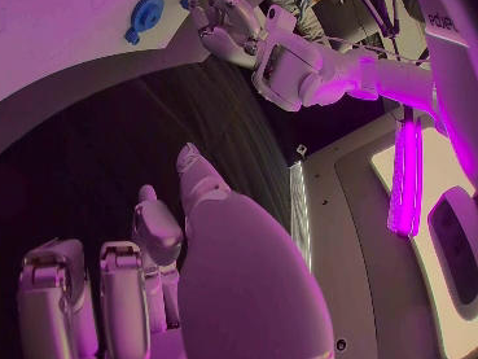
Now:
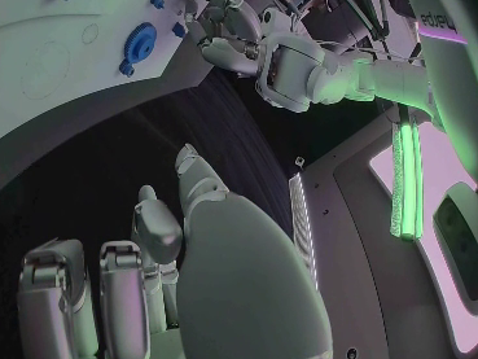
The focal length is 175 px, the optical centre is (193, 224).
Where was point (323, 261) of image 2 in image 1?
[319, 250]
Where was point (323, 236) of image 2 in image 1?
[320, 226]
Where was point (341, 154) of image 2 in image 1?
[343, 147]
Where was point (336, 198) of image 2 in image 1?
[335, 190]
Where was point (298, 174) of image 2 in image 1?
[299, 162]
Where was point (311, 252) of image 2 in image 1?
[307, 239]
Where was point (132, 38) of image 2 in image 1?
[140, 6]
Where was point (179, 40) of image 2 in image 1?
[186, 13]
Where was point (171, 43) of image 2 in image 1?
[178, 15]
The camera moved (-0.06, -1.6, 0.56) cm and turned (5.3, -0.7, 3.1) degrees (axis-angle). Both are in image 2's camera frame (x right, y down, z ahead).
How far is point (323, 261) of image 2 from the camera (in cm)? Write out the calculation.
In image 1: (319, 250)
Lens distortion: too large to triangulate
Depth ≈ 133.8 cm
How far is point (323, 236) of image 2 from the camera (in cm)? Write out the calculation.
In image 1: (320, 226)
Lens distortion: too large to triangulate
Depth ≈ 148.6 cm
